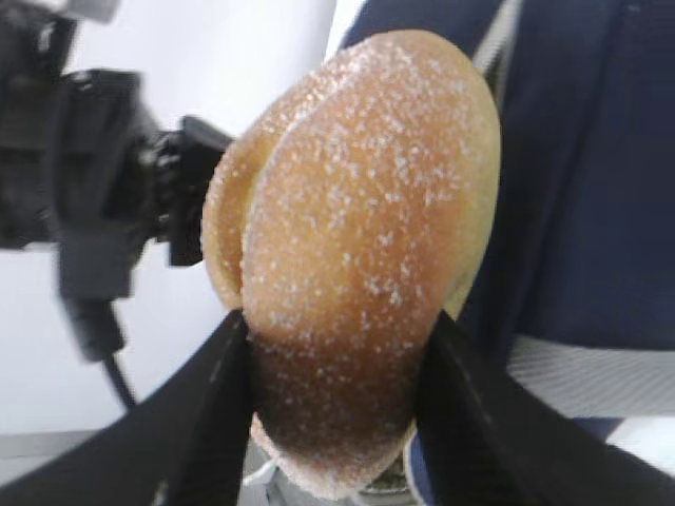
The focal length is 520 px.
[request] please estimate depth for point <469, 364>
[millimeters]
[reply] Roughly 90 mm.
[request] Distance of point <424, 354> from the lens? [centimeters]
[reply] Approximately 10.2 cm.
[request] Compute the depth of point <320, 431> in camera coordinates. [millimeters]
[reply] It's about 105 mm away.
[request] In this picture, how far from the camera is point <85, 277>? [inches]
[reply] It's about 7.2 in away.
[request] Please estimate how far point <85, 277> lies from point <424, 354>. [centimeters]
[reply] Straight line: 13.3 cm.
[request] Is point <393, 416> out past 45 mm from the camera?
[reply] Yes
